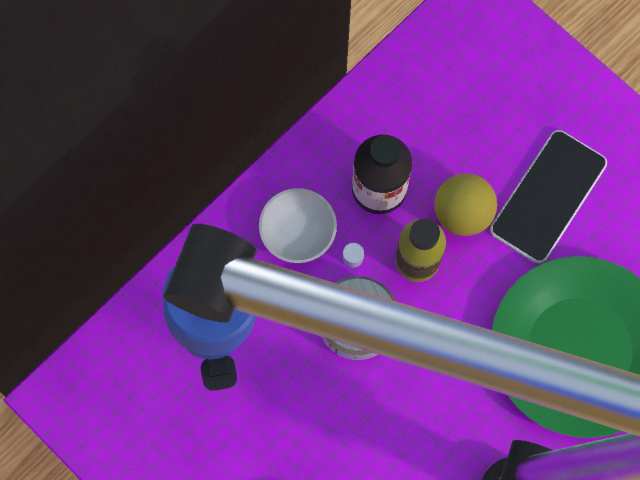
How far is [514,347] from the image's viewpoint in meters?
1.01

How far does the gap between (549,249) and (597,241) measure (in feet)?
0.18

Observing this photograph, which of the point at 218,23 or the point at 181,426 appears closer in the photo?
the point at 181,426

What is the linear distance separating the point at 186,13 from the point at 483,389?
1.812ft

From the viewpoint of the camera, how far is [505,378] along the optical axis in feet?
3.30

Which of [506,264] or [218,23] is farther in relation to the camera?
[218,23]

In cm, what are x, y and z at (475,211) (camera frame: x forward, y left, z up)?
(156.0, -16.3, 3.0)

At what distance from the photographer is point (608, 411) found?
985 mm

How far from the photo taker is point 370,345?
3.408ft

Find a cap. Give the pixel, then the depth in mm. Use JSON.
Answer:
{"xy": [353, 255], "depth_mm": 1590}

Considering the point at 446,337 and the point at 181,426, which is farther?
the point at 181,426

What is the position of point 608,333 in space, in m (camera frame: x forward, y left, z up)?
(1.585, -0.306, -0.099)

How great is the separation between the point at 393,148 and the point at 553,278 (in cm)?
23.4

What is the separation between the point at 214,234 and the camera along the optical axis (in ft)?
3.52

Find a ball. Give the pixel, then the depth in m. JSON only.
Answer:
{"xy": [465, 204], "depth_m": 1.559}

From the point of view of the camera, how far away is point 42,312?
212.4cm

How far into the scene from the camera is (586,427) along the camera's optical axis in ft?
5.07

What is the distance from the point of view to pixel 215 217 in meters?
1.62

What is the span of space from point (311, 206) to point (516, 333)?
0.26 m
